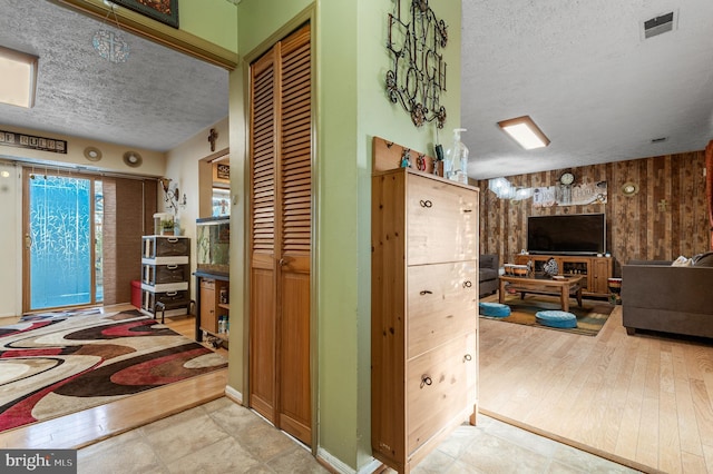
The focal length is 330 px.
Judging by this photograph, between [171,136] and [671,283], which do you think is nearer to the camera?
[671,283]

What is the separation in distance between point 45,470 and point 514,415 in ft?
7.99

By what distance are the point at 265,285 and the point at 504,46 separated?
251 centimetres

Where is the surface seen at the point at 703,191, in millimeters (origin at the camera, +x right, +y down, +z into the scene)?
(5740, -746, 5402)

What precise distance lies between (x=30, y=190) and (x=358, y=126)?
5.78 meters

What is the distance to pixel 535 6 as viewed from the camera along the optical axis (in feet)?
6.88

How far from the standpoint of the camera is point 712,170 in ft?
14.9

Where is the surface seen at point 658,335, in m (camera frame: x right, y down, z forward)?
(3.37, 1.10, 3.64)

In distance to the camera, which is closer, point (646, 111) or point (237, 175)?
point (237, 175)

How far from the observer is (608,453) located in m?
1.61

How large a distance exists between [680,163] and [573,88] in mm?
4214

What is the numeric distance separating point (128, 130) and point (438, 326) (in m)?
4.91

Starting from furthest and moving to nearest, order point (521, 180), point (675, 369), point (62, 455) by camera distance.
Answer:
1. point (521, 180)
2. point (675, 369)
3. point (62, 455)

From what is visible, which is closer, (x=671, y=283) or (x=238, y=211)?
(x=238, y=211)

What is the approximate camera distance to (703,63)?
2.75 metres

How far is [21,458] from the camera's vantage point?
5.14 feet

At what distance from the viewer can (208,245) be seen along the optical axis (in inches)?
139

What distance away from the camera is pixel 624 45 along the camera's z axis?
248cm

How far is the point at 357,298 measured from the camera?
4.71ft

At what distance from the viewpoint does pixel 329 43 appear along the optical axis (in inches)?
61.3

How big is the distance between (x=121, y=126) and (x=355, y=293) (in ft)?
14.8

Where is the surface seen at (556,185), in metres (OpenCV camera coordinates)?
(4.17, -1.08, 6.81)

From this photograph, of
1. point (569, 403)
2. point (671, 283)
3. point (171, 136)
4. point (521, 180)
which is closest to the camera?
point (569, 403)
